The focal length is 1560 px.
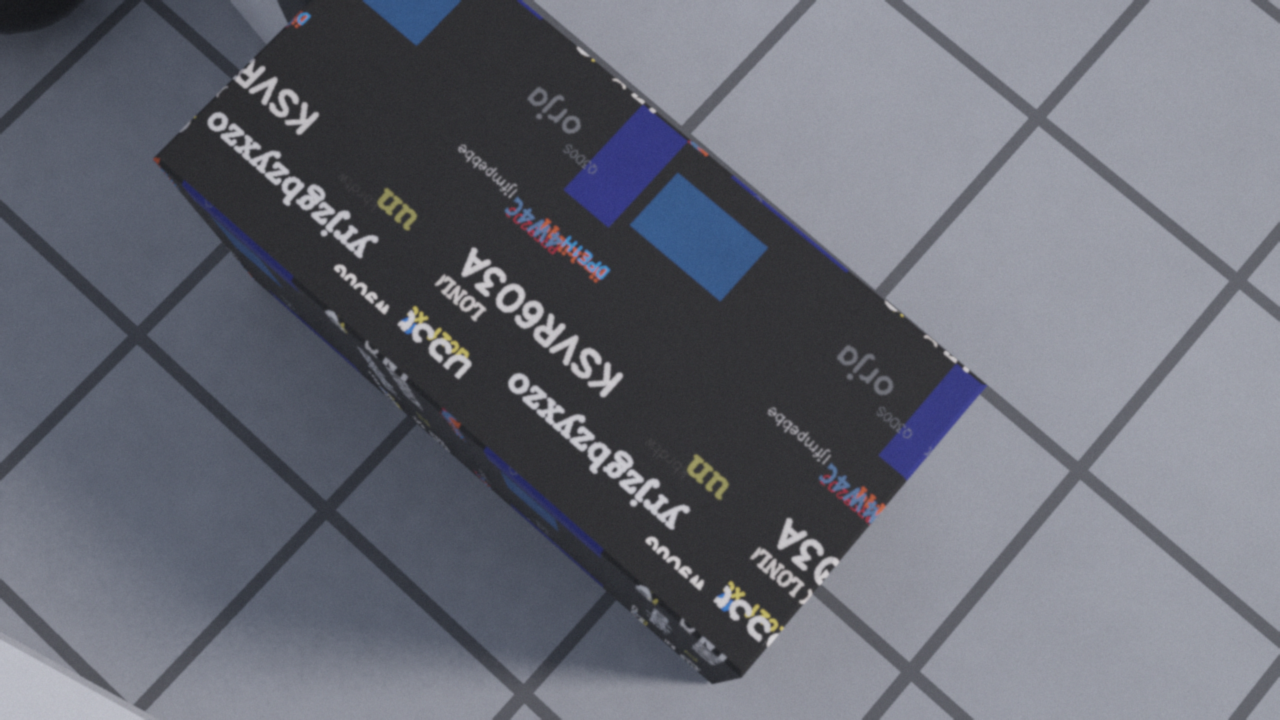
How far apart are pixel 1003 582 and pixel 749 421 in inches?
3.84

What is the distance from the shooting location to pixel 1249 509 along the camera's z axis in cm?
32.4

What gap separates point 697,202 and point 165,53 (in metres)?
0.148

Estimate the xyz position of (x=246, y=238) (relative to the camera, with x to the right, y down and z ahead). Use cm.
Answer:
(-6.5, -2.0, 25.5)

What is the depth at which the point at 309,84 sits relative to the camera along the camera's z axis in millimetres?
261

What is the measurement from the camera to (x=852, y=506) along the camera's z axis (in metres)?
0.247

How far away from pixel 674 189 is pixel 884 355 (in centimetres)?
4.4

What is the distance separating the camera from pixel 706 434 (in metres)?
0.249

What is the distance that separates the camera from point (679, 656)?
31.6 cm

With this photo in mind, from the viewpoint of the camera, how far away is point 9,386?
32.5 centimetres

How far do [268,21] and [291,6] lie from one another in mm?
30

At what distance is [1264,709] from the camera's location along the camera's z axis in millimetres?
316

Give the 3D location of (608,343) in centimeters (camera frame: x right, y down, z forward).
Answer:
(-0.5, -0.3, 25.2)

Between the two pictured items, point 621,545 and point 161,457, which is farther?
point 161,457

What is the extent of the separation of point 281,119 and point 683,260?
71 millimetres

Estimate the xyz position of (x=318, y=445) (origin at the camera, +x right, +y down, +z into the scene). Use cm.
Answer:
(-6.7, 1.8, 32.4)

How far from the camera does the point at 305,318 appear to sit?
1.014ft

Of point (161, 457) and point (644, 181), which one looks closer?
point (644, 181)

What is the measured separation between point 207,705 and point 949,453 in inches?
6.30

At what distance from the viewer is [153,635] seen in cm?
31.5

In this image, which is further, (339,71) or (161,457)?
(161,457)
